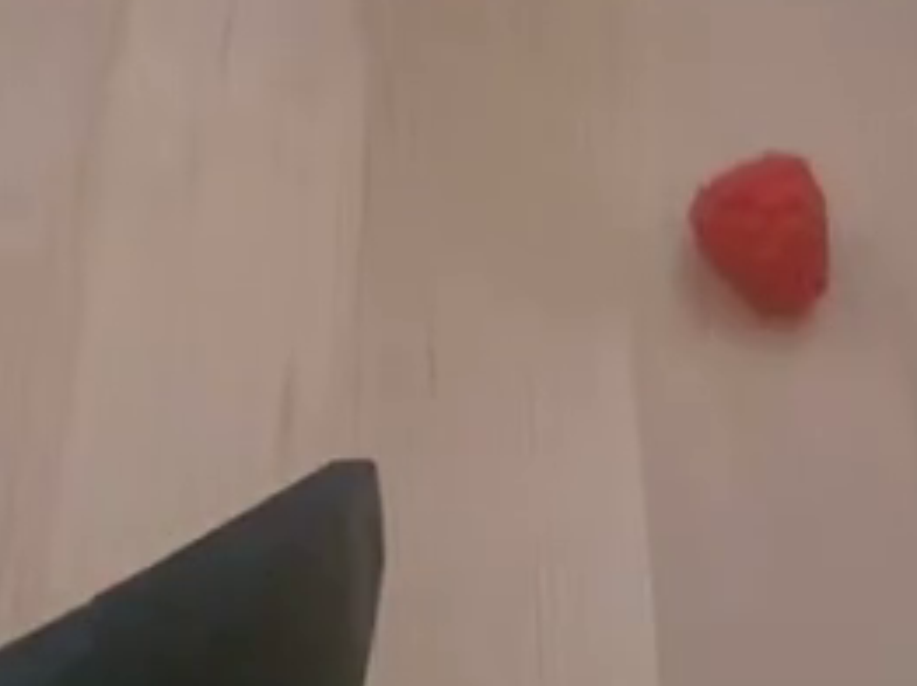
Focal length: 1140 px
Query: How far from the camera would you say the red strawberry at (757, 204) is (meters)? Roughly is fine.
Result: 0.19 meters
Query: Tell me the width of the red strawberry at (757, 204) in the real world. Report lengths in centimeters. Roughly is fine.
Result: 2 centimeters
